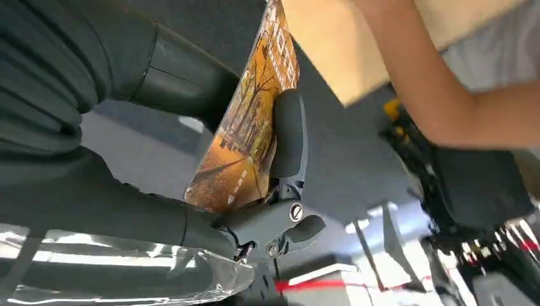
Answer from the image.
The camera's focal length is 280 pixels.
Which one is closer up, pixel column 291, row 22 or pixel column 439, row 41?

Pixel column 291, row 22

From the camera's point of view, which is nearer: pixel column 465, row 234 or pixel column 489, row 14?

Pixel column 489, row 14

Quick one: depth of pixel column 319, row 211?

Approximately 110 inches

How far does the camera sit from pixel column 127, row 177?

Approximately 69 inches

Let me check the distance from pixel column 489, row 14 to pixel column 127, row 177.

Approximately 74 inches

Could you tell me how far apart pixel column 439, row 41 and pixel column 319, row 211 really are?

Approximately 96 inches

